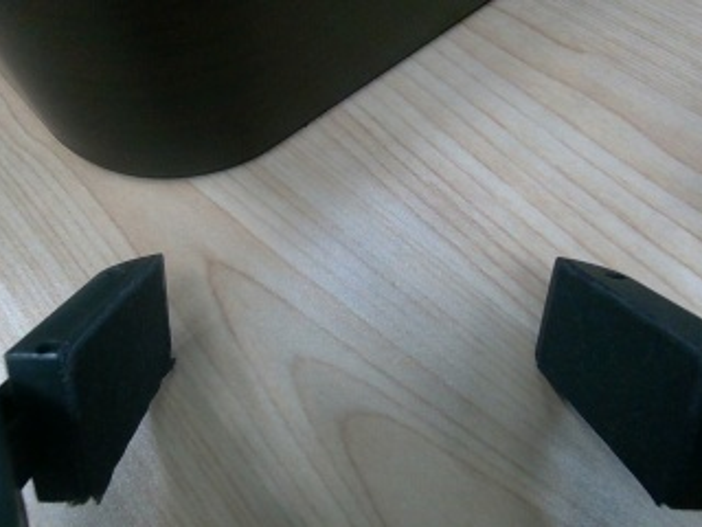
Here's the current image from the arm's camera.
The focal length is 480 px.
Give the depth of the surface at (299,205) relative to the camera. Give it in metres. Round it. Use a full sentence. The distance from the camera to the surface at (299,205) is 0.12 metres.
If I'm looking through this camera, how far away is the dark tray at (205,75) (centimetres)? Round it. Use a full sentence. From the viewpoint of this photo, the dark tray at (205,75) is 9 centimetres away.
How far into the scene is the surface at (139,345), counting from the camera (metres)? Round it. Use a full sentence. The z-distance from the camera to the surface at (139,345) is 0.07 metres.
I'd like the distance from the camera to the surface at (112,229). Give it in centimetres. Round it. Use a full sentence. In camera coordinates, the surface at (112,229) has a depth of 11 centimetres.
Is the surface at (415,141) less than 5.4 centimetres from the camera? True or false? false
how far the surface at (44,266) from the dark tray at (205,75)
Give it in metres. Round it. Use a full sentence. A string stretched from the surface at (44,266) to the dark tray at (205,75) would measure 0.06 metres.
